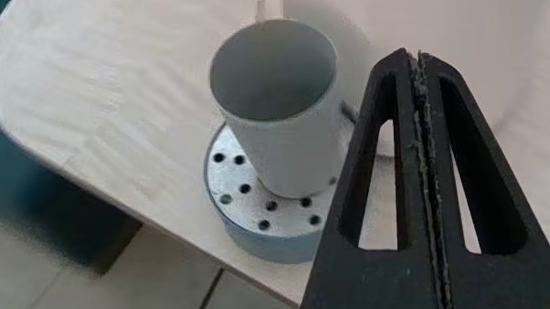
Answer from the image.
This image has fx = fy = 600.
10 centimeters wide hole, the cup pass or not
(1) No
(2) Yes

2

